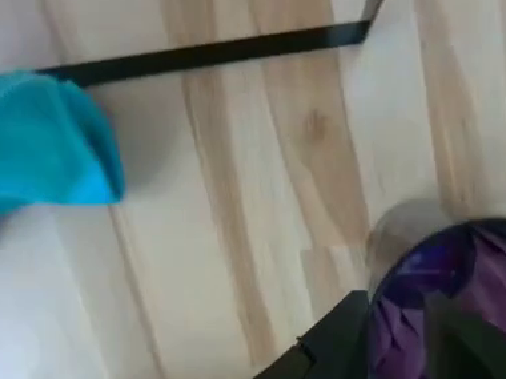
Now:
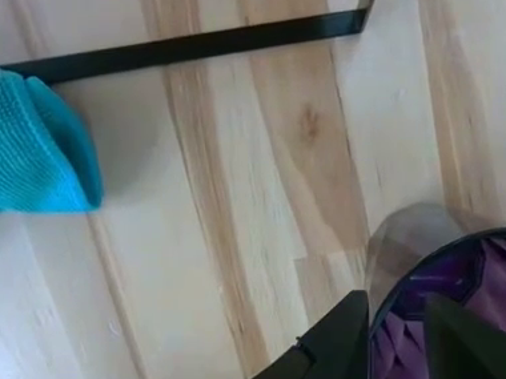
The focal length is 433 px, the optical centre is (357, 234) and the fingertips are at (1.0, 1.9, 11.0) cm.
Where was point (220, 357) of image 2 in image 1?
[230, 344]
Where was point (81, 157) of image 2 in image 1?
[107, 154]
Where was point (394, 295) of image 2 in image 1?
[392, 279]
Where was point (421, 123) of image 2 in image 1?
[418, 126]
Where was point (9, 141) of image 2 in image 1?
[44, 139]
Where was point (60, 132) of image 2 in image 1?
[90, 130]
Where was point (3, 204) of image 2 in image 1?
[32, 196]
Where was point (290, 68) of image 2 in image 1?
[298, 74]
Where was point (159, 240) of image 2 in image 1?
[175, 231]
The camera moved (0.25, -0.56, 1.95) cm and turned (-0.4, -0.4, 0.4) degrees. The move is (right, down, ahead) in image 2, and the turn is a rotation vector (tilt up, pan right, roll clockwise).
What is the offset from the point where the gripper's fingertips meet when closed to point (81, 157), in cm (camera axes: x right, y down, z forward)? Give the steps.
Match in image 1: (107, 154)
Lens distortion: small
With the camera's turn undone = (107, 154) rotated by (0.4, 0.4, -0.4) degrees = (110, 153)
Disparity in x = 110 - 81 = 29 px
Pixels from centre = 110 - 357 = -247 px
Depth = (focal length * move right - pixels from centre * move ahead) / disparity = (433 * 0.25 - (-247) * 1.95) / 29 = (108.25 - (-481.65)) / 29 = 589.9 / 29 = 20.3 cm
Right of the camera ~ -13.1 cm
Down from the camera ~ -3.7 cm
Offset = (right, down, depth) - fingertips = (-13.1, -3.7, 20.3) - (1.0, 1.9, 11.0) = (-14.1, -5.6, 9.3) cm
Would closing now pinch that exact spot? no
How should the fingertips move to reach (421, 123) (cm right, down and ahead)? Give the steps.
Match in image 1: (418, 126)
Lens distortion: small
With the camera's turn undone = (418, 126) rotated by (0.4, 0.4, -0.4) degrees = (420, 122)
Disparity in x = 420 - 421 = -1 px, too small to triangulate
Estimated depth ~ 24.1 cm
Right of the camera = (x - centre x) * depth / focal length = (421 - 357) * 24.1 / 433 = 3.6 cm
Down from the camera = (y - centre y) * depth / focal length = (123 - 234) * 24.1 / 433 = -6.2 cm
Offset = (right, down, depth) - fingertips = (3.6, -6.2, 24.1) - (1.0, 1.9, 11.0) = (2.6, -8.1, 13.1) cm
Would closing now pinch that exact spot? no
